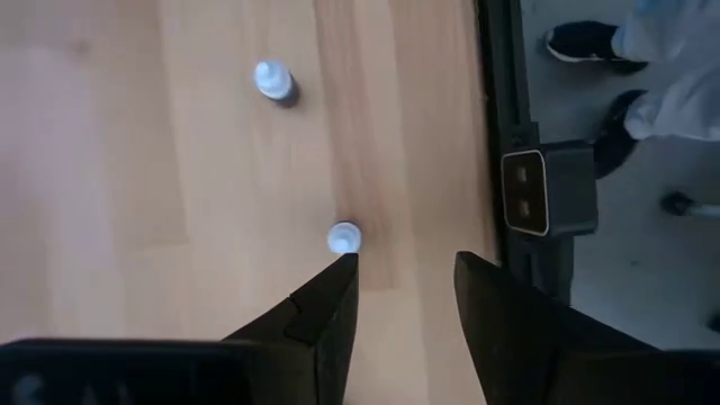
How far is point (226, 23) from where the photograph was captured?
22.7 centimetres

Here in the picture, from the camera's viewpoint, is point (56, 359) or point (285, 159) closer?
point (56, 359)

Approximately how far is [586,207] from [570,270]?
3.9 cm

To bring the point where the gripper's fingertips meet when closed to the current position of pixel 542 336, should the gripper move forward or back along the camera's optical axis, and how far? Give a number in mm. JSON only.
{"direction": "back", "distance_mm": 47}

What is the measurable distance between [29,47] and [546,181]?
0.312 m

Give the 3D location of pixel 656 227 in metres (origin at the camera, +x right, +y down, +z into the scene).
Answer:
(0.880, 0.063, 1.080)

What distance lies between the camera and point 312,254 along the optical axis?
9.22 inches

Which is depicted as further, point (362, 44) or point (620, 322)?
point (620, 322)

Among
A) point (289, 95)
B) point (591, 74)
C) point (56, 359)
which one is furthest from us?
point (591, 74)

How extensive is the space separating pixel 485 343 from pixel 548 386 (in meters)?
0.023

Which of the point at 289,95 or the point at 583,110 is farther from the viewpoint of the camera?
the point at 583,110

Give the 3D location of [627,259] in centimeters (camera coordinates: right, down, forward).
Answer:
(79.3, 15.8, 108.2)

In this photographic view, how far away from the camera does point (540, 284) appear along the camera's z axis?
21.1cm

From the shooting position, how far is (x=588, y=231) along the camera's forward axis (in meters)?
0.178

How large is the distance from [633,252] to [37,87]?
1346 mm

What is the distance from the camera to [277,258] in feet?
0.766

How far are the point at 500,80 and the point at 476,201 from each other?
0.078 metres

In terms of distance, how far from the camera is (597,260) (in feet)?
3.543

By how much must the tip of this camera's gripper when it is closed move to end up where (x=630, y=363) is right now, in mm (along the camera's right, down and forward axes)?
(23, 1, -64)

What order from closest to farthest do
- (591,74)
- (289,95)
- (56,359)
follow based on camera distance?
1. (56,359)
2. (289,95)
3. (591,74)

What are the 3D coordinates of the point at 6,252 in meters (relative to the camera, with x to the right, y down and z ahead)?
(-0.226, 0.029, 0.228)

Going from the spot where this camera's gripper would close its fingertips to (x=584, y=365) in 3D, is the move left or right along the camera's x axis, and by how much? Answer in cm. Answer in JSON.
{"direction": "right", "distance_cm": 2.2}

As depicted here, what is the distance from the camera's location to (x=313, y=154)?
0.761 ft

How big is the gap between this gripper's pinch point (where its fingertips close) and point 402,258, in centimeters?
12.8

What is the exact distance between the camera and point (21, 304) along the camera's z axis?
0.229m

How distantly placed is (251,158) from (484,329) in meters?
0.186

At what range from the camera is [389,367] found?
23.9cm
